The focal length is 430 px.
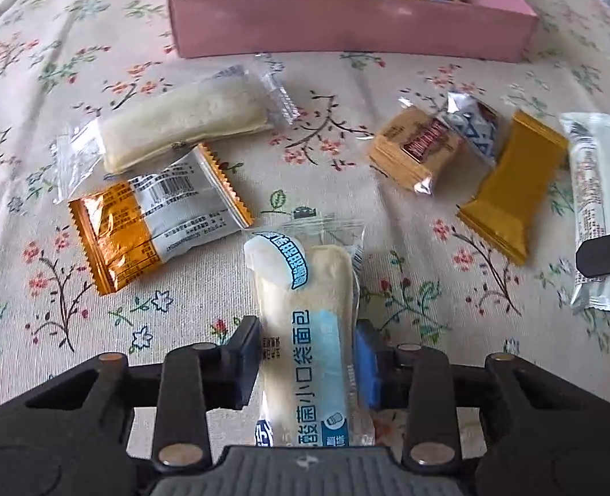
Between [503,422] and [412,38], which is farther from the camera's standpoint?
[412,38]

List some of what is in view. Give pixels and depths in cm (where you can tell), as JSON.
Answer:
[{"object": "clear bread packet", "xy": [184, 128]}, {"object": "blue-white packet", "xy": [476, 122], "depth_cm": 21.0}, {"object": "pink box", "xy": [350, 25], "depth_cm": 23.8}, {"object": "tan biscuit pack", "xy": [416, 151], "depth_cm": 19.5}, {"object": "orange-silver packet", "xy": [161, 220], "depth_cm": 17.8}, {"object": "gold bar", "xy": [516, 185], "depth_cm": 20.8}]

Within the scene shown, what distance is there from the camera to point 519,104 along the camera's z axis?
9.98 inches

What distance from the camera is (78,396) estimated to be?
0.08 metres

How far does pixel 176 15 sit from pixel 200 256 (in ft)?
0.47

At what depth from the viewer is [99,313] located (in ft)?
0.55

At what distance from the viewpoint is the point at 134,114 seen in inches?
7.71

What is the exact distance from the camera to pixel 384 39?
251 millimetres

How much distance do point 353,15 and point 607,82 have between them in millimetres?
248

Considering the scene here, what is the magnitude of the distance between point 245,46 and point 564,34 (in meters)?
0.31

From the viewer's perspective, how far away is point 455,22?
241 millimetres

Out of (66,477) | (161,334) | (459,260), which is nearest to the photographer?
(66,477)

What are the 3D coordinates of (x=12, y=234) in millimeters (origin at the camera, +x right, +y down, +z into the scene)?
(-148, -5, 179)

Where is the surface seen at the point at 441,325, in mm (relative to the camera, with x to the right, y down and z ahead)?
(58, 34, 175)

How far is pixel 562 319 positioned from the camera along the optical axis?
0.597 ft

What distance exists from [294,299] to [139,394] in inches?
2.63

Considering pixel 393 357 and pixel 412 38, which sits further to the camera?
pixel 412 38

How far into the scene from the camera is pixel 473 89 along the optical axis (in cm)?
25.5
